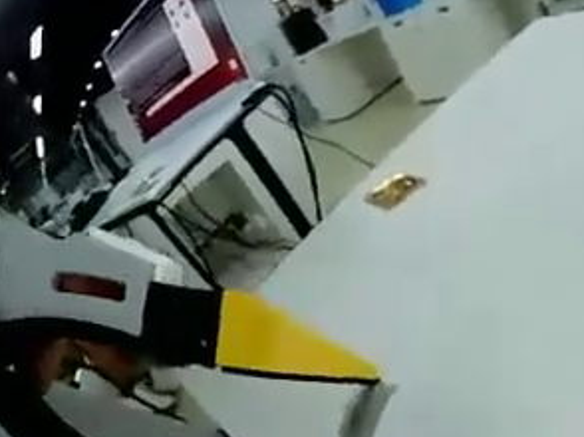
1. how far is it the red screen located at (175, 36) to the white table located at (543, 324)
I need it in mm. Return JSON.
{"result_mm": 636}
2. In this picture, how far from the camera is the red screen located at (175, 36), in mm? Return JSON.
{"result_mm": 617}
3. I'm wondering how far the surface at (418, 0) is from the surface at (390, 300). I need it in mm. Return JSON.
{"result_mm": 3130}
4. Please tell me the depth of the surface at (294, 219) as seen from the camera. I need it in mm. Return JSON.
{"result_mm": 883}
